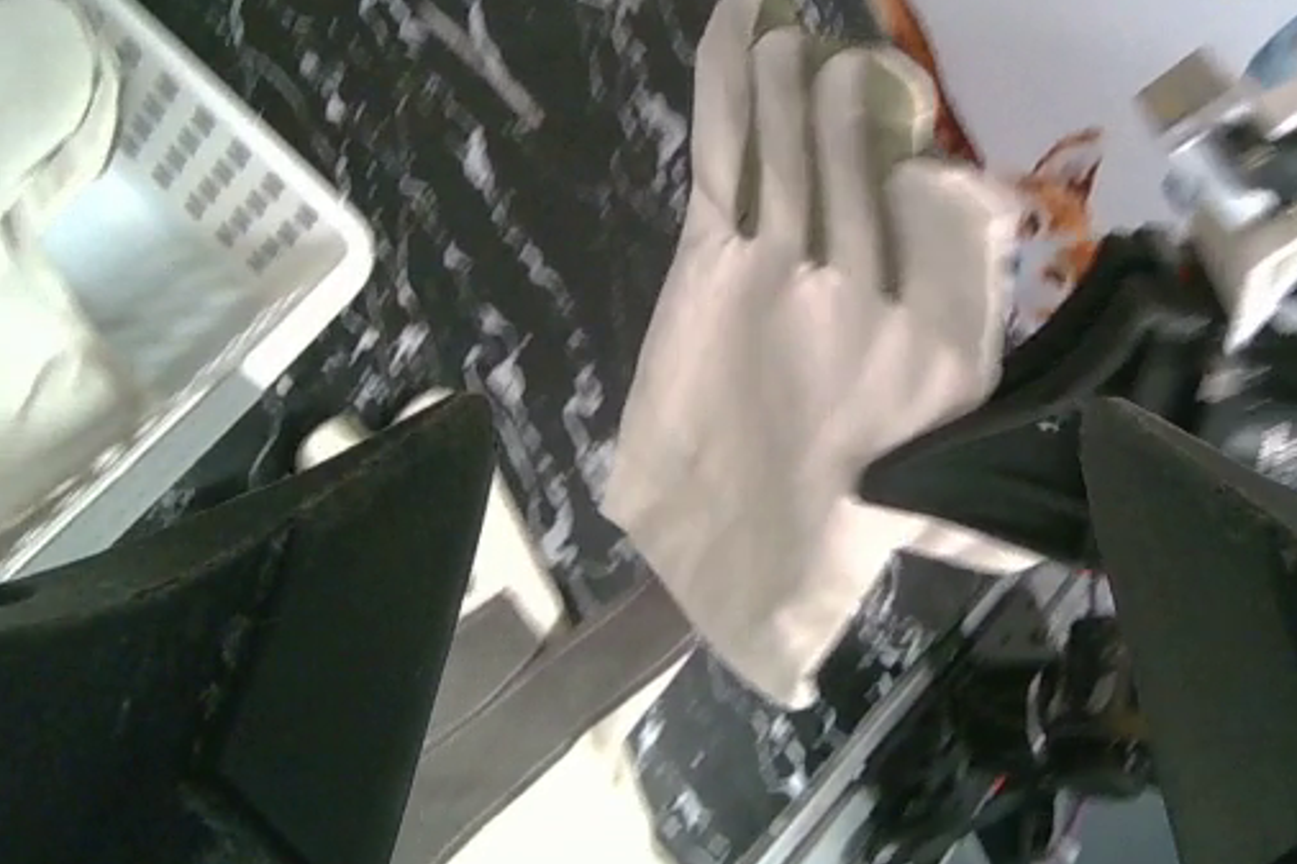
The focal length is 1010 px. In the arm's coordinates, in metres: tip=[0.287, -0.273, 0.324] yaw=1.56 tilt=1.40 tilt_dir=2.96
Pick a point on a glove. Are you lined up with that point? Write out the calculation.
Glove: at (836, 293)
Where the gripper would land if it went straight down: (186, 622)
Error right in the image ~ 0.118 m
Error up in the image ~ 0.096 m
Image right, in the arm's axes = (cos(yaw), sin(yaw)) = (cos(1.56), sin(1.56)) = (0.011, 1.000)
Image up, in the arm's axes = (-sin(yaw), cos(yaw)) = (-1.000, 0.011)
Move = error right * image right + error up * image up = 0.118 * (0.011, 1.000) + 0.096 * (-1.000, 0.011) = (-0.095, 0.119) m
New position = tip + move = (0.287, -0.273) + (-0.095, 0.119) = (0.192, -0.154) m
Length of the move = sqrt((-0.095)**2 + 0.119**2) = 0.152 m
Lined up (within 0.02 m)? 0.152 >= 0.02, so no
